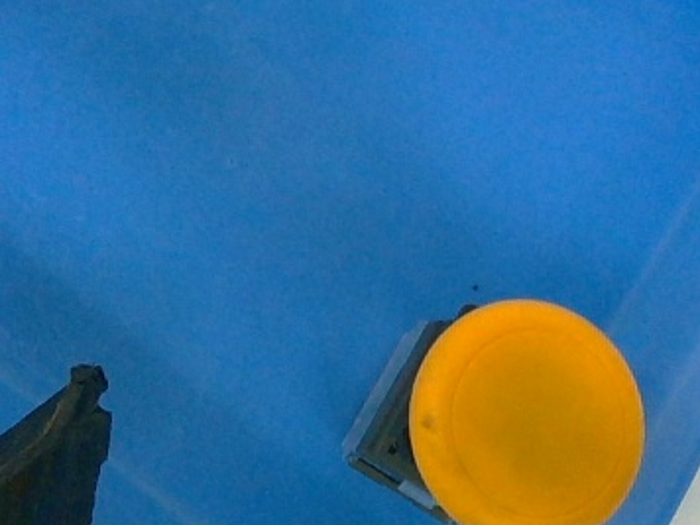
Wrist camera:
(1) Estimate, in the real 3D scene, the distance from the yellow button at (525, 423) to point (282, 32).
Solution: 13.2 cm
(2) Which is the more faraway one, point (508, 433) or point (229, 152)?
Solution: point (229, 152)
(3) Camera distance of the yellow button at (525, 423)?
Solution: 11.8 cm
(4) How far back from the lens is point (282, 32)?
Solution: 20.8 cm
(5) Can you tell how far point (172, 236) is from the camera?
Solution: 19.2 cm
